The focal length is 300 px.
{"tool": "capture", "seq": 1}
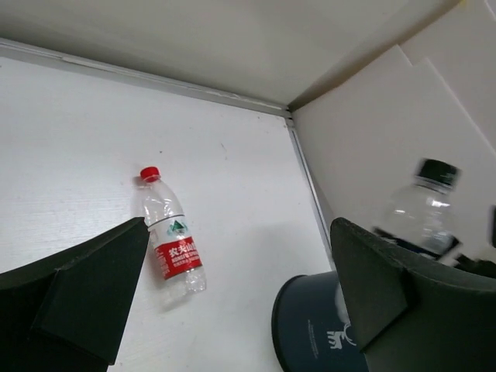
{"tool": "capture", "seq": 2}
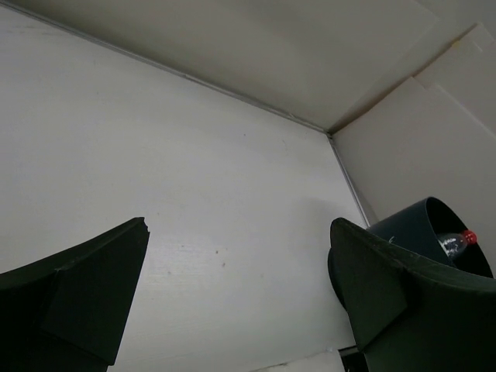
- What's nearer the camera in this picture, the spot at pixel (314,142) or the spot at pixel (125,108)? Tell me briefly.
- Pretty sure it's the spot at pixel (125,108).
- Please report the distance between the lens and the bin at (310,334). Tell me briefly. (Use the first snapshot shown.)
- It's 537mm away.
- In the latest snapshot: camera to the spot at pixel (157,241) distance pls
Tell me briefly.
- Looks like 519mm.
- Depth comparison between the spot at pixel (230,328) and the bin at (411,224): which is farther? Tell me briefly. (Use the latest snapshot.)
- The bin at (411,224) is deeper.
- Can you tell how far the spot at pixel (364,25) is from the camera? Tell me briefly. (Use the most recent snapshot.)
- 836mm or so.
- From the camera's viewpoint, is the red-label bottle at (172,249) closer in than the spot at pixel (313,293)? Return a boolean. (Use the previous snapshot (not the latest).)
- True
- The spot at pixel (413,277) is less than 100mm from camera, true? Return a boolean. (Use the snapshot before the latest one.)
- True
